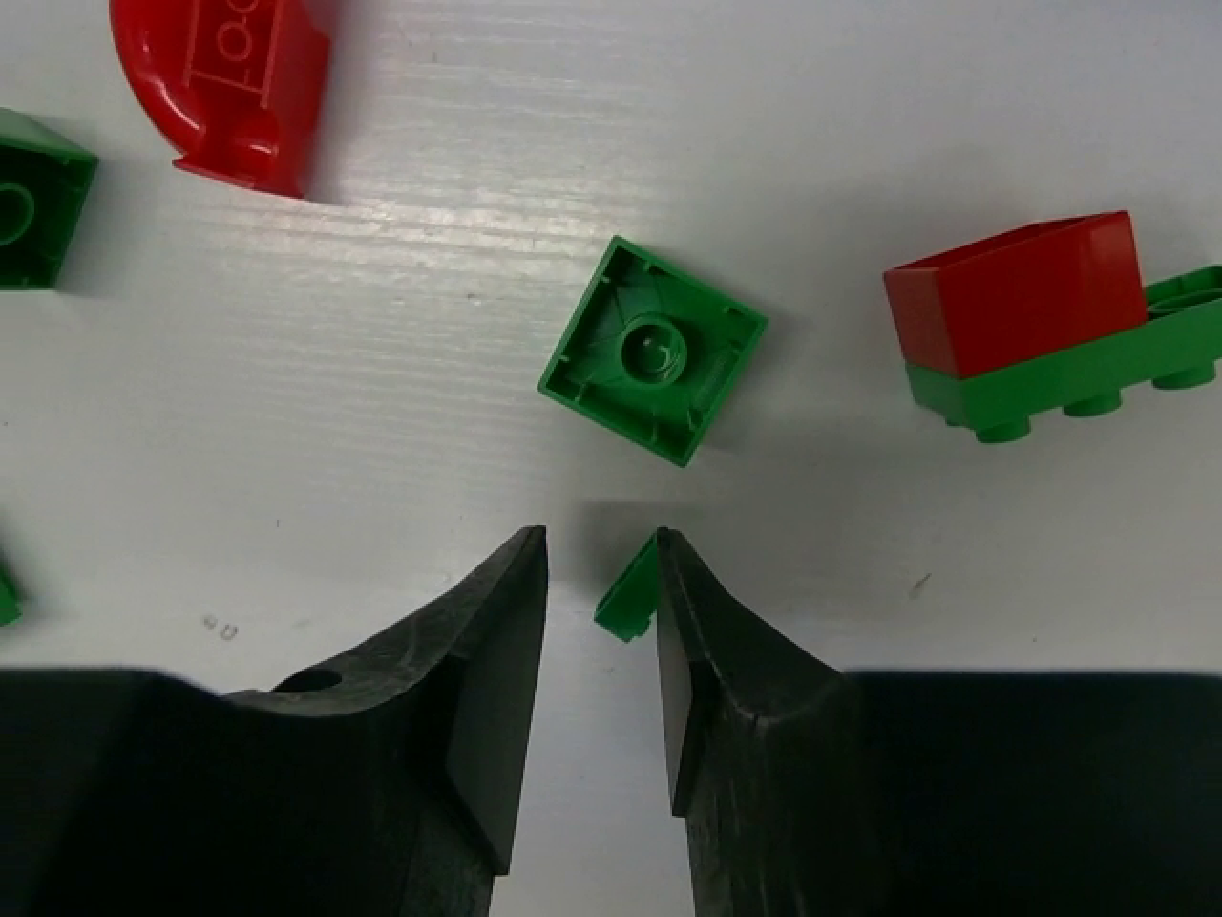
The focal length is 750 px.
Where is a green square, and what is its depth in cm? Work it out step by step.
Pixel: (655, 348)
Endpoints: (611, 428), (692, 278)
Span in pixels = sqrt((692 - 611)**2 + (428 - 278)**2) = 170 px
Actual span ~ 3.1 cm
Depth = focal length * actual span / span in pixels = 750 * 3.1 / 170 = 13.7 cm
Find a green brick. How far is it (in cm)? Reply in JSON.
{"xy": [1173, 352], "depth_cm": 12.4}
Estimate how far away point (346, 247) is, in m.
0.157
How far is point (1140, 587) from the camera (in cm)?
16.4
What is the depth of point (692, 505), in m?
0.166
